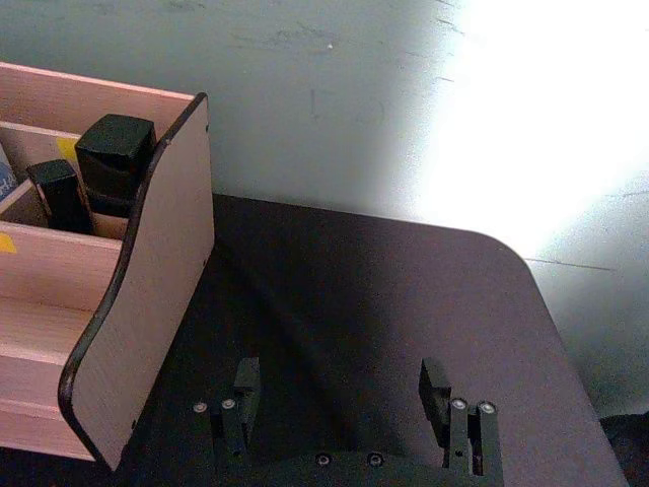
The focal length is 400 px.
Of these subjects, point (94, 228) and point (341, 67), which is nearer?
point (94, 228)

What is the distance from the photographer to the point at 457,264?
38.8cm

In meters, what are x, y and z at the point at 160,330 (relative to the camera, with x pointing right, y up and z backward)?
(-0.103, -0.055, -0.254)

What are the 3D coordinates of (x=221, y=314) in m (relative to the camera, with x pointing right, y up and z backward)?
(-0.076, -0.053, -0.303)

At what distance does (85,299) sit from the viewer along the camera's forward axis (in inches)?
9.11

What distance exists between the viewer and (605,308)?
55.9 centimetres

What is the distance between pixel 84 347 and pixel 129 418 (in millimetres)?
83

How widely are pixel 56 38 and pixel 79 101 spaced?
10.9 cm

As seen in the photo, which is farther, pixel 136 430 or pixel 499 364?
pixel 499 364

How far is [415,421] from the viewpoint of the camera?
0.267 metres

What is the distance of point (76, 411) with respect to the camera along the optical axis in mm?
167

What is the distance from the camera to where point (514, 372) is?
1.009 ft

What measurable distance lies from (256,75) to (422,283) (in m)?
0.234

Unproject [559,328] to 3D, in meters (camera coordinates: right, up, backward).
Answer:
(0.357, -0.127, -0.596)

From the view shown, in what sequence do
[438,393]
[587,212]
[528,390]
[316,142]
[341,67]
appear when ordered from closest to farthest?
1. [438,393]
2. [528,390]
3. [341,67]
4. [316,142]
5. [587,212]

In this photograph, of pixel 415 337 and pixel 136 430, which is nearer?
pixel 136 430

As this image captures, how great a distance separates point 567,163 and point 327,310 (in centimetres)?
28.7

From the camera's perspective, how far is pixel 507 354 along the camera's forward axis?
319 mm

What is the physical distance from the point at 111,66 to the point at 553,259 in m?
0.522

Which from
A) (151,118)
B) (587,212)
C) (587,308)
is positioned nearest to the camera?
(151,118)

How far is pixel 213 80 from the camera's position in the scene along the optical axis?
34.7 centimetres

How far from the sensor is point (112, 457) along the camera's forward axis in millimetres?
212

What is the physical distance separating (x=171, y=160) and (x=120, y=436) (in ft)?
0.511
